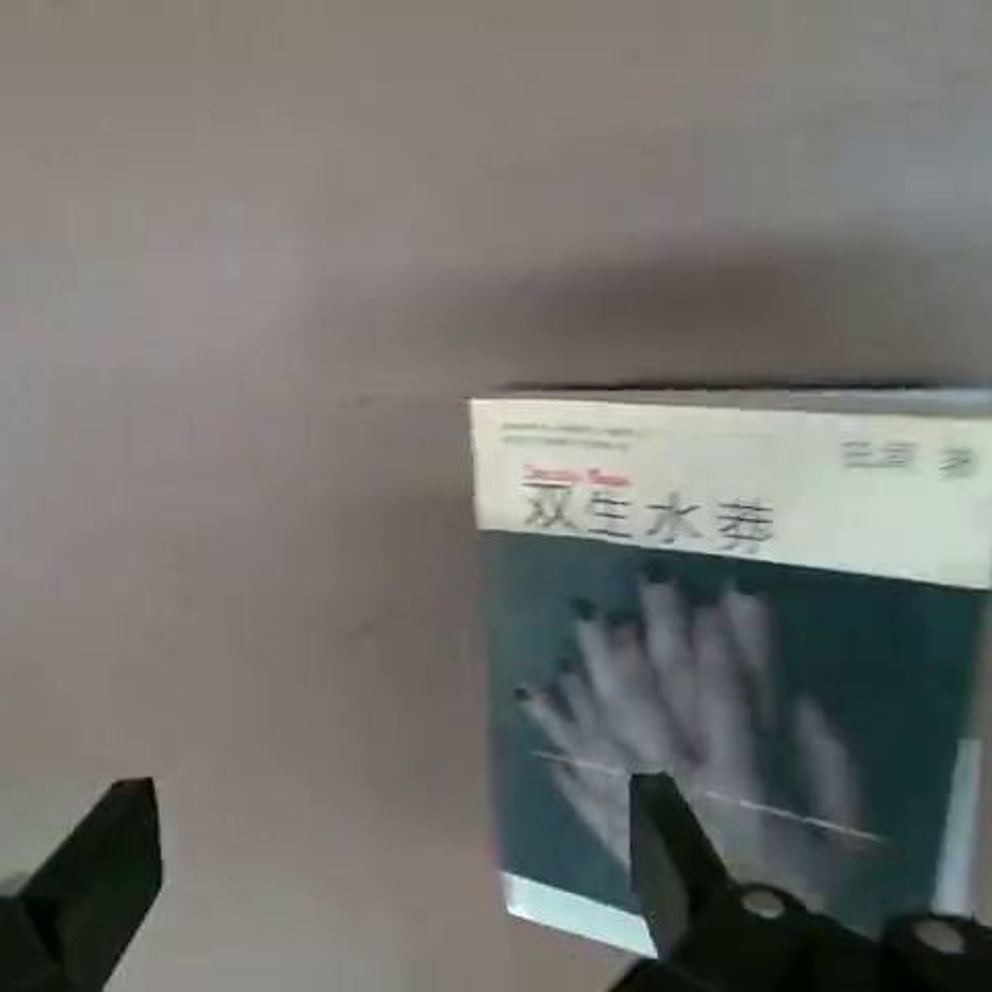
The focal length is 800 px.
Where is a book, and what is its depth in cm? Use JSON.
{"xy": [742, 579], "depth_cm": 26.5}
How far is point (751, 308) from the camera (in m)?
0.292
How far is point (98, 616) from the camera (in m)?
0.502
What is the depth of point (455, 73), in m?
0.314
